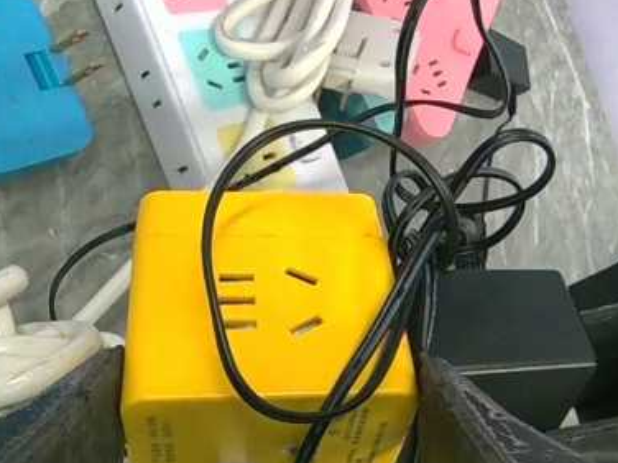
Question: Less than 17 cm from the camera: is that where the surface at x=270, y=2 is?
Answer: No.

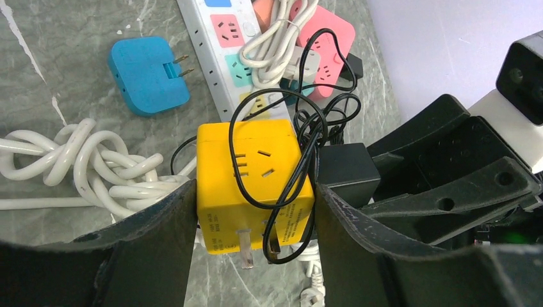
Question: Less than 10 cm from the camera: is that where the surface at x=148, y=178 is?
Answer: No.

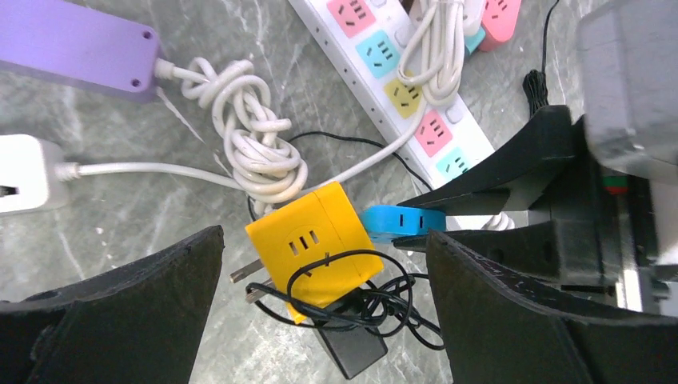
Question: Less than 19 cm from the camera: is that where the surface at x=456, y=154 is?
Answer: No.

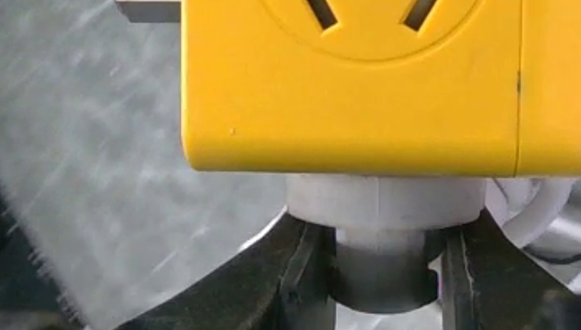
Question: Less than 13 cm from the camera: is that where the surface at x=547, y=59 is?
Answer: Yes.

